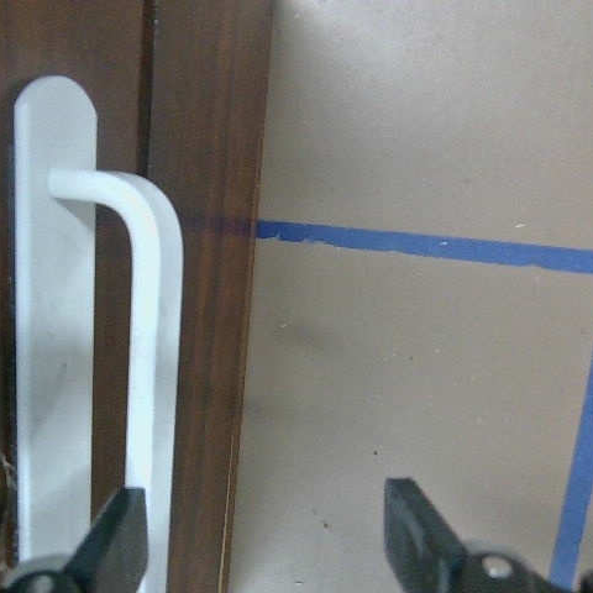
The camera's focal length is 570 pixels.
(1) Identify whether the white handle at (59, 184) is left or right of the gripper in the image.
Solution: Left
